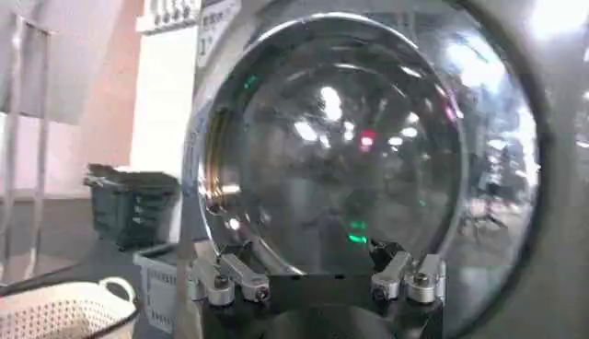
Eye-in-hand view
1. Give me the range from the camera to the point at (12, 124).
A) 202.8 centimeters
B) 120.8 centimeters
B
2. is the point at (109, 266) behind the point at (250, 174) depth-wise
A) Yes
B) No
A
3. How far is the point at (527, 129) from me, looking through this camera?
A) 35.3 centimeters
B) 18.1 centimeters
A
4. Estimate the real-world distance between the point at (12, 124) and the point at (109, 266).
A) 125.1 centimeters
B) 70.2 centimeters
B
5. Can you tell how far the point at (32, 64) is from the camera?
A) 47.6 centimeters
B) 77.5 centimeters
C) 126.4 centimeters
D) 206.0 centimeters
C
6. The point at (502, 181) and the point at (337, 115): which of them is farther from the lens?
A) the point at (337, 115)
B) the point at (502, 181)
A
